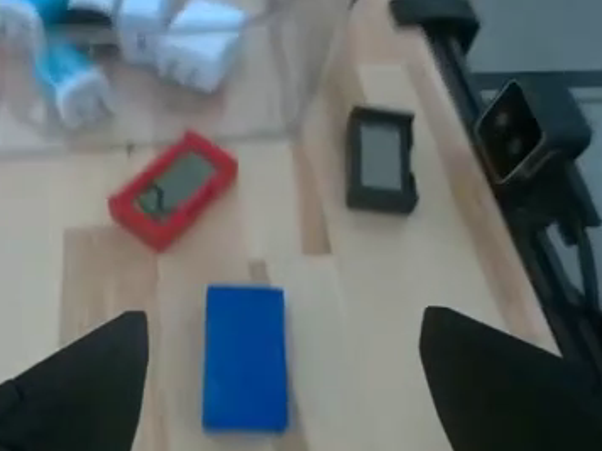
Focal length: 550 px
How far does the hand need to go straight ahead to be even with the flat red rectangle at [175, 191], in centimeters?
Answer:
18.4
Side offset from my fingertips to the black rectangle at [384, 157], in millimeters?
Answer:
70 to the right
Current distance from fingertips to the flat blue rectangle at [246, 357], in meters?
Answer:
0.135
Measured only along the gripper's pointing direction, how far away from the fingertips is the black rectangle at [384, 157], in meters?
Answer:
0.212
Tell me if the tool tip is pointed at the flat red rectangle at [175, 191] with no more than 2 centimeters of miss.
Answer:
No.
